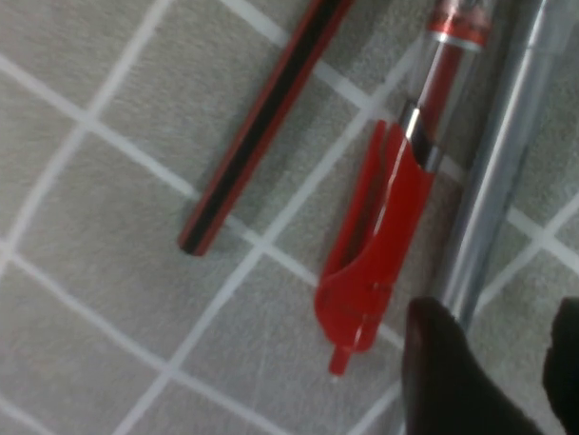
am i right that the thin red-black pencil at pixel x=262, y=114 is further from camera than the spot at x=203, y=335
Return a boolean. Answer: False
